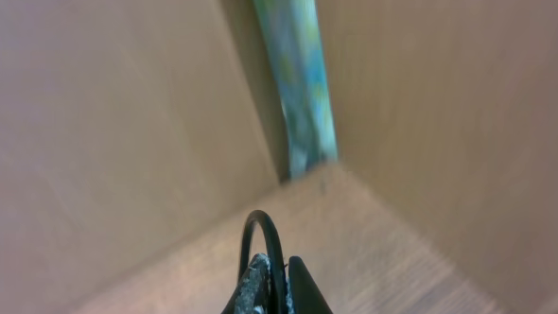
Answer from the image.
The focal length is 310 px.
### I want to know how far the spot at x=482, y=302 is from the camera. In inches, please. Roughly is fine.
9 inches.

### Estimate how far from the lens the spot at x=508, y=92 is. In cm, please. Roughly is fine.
Roughly 13 centimeters from the viewpoint.

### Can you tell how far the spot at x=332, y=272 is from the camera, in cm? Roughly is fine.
That's 27 centimeters.

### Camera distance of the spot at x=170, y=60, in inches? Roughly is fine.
About 9 inches from the camera.

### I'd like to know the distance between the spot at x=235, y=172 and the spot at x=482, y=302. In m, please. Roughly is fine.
Around 0.23 meters, point to point.

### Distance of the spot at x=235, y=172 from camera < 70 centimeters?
yep

